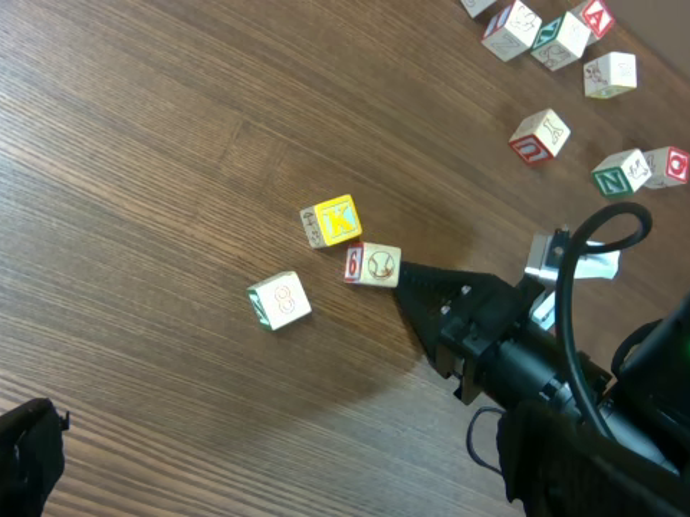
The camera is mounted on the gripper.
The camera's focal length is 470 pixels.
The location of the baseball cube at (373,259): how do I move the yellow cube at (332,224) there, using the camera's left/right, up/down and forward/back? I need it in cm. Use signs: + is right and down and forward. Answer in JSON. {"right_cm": 2.9, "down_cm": 2.4, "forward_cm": 0.8}
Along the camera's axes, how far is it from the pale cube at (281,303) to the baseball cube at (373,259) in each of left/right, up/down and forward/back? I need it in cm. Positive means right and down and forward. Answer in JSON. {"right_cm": 6.4, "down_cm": -2.9, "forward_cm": 2.3}
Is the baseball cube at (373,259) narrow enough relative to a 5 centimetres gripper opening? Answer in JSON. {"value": true}
